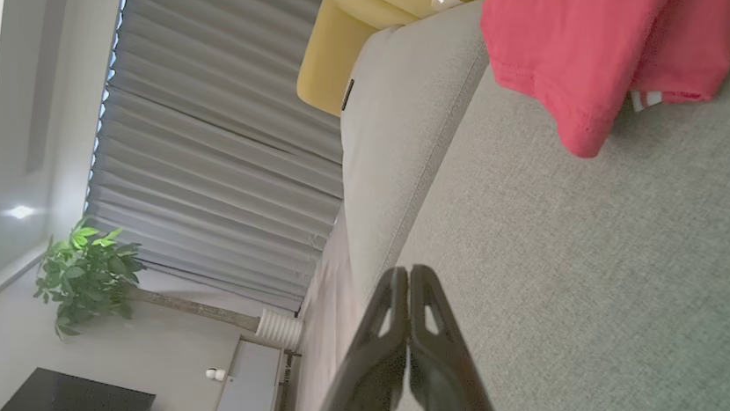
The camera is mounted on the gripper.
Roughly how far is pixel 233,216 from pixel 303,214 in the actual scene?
approximately 0.63 m

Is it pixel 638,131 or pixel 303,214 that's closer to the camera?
pixel 638,131

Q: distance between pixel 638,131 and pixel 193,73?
approximately 3.93 m

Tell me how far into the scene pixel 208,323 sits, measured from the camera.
approximately 3.71 m

